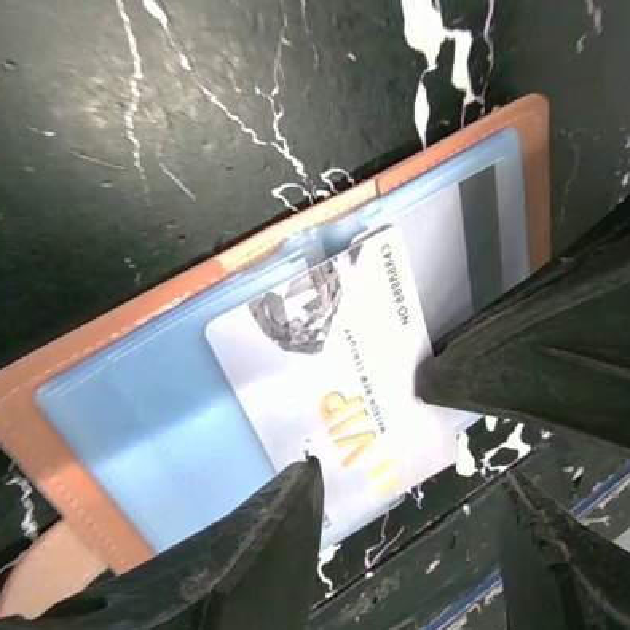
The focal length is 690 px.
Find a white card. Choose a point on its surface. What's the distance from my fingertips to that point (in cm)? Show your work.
Where the fingertips would meet: pixel (404, 472), depth ~ 14.9 cm
White card: pixel (321, 346), depth ~ 17.6 cm
Forward = object depth - fingertip depth = 17.6 - 14.9 = 2.7 cm
Right of the fingertips ~ -2.1 cm
Down from the fingertips ~ -2.9 cm
Total distance = sqrt(forward**2 + right**2 + down**2) = sqrt(2.7**2 + (-2.1)**2 + (-2.9)**2) = 4.5 cm
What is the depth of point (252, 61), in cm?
14.1
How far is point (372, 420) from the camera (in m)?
0.197
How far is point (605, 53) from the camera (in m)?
0.204
